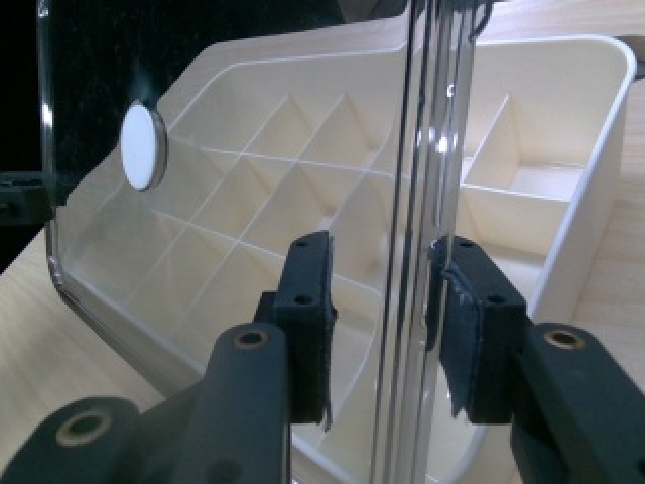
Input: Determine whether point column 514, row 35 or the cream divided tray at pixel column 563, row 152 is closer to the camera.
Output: cream divided tray at pixel column 563, row 152
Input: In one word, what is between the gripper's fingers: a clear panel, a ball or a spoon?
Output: Panel
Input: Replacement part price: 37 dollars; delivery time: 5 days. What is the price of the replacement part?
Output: 37 dollars
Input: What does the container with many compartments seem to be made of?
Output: Cream-coloured plastic
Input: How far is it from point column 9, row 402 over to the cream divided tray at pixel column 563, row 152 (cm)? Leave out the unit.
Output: 45.3
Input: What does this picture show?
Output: A robot gripper's two dark fingers are on either side of the edge of a clear panel, with a cream divided tray on a light wood-look surface behind it.
